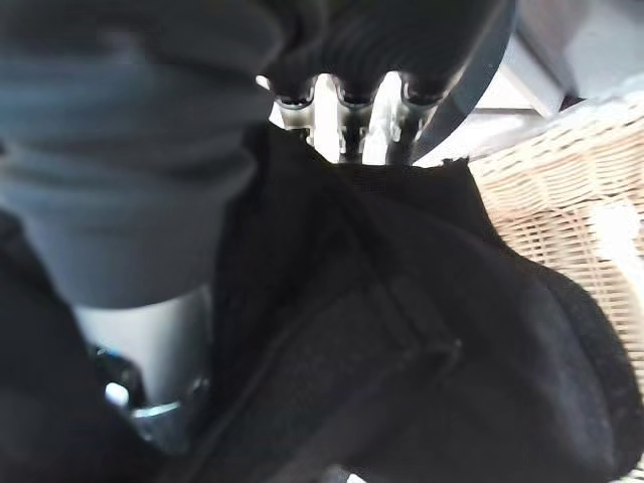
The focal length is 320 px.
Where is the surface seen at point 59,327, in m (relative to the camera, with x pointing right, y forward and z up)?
(-0.065, 0.084, -0.019)

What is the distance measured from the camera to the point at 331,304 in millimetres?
70

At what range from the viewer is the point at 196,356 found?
0.230ft

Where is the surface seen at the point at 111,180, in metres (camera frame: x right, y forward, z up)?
(-0.041, 0.066, 0.016)

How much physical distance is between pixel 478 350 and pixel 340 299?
3.5cm

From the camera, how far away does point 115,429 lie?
65 millimetres

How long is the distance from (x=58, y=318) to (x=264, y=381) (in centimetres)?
5.4

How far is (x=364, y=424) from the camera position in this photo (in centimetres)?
6.5

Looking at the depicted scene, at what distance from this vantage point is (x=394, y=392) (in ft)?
0.21

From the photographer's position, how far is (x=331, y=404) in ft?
0.20

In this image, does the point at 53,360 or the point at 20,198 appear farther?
the point at 53,360

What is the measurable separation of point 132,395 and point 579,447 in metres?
0.10

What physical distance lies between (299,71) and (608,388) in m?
0.11

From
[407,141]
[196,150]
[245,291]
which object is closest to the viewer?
[196,150]

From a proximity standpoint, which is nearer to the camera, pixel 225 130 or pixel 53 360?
pixel 225 130

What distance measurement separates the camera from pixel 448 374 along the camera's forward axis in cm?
6.7

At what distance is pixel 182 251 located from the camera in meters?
0.06

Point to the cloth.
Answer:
(404,331)
